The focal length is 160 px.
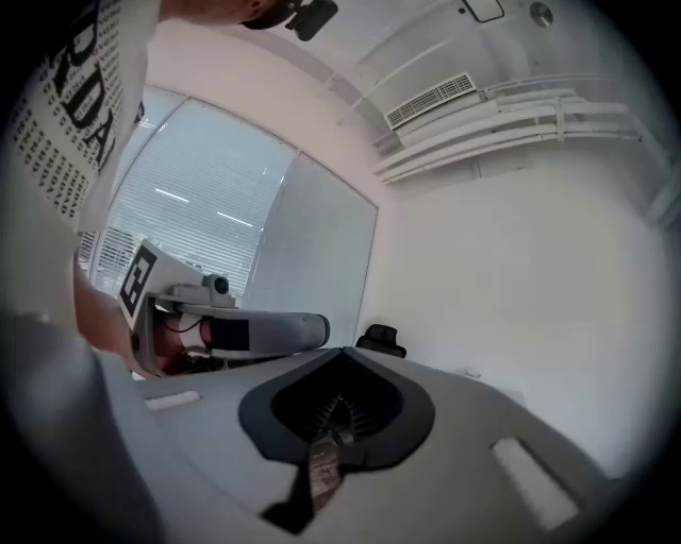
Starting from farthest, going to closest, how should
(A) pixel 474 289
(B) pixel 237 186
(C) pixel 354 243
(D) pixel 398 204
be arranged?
(D) pixel 398 204, (C) pixel 354 243, (A) pixel 474 289, (B) pixel 237 186

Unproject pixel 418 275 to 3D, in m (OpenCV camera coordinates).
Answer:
(0.820, 0.070, 1.615)

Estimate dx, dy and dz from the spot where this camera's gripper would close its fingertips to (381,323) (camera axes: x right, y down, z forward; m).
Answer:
(0.478, 0.594, 1.715)

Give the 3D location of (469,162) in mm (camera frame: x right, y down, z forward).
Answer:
(1458, -1224, 1335)

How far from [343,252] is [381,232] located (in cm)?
66.1

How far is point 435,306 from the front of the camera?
1.390 meters

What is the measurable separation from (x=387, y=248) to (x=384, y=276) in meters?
0.372

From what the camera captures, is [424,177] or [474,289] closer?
[474,289]

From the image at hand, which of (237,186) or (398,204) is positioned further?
(398,204)

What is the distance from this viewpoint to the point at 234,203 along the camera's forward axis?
98.3 centimetres

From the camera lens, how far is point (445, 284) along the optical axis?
1371 millimetres

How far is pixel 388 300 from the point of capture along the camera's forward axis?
1832mm

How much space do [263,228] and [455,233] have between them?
1750 mm

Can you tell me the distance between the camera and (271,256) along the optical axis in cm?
115.9

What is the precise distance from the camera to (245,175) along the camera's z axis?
1.011 meters

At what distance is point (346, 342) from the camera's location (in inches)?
63.02

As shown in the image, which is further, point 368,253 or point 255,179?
point 368,253

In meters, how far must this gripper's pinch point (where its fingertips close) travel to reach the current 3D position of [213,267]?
1.175

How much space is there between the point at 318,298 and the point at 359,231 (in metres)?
0.831

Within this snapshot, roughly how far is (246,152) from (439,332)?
7.403ft

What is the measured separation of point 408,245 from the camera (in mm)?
1817

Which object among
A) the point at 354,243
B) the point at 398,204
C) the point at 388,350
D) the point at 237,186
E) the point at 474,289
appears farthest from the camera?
the point at 398,204

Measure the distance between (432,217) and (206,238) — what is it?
2110mm

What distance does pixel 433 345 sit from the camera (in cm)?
129.0

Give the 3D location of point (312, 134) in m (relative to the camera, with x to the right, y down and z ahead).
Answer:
(-0.299, -1.369, 1.333)

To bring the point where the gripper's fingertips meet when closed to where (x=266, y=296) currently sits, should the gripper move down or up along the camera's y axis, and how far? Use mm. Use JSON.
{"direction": "down", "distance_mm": 156}

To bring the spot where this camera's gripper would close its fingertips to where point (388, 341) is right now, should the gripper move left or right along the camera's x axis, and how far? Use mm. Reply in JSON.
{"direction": "right", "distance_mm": 457}
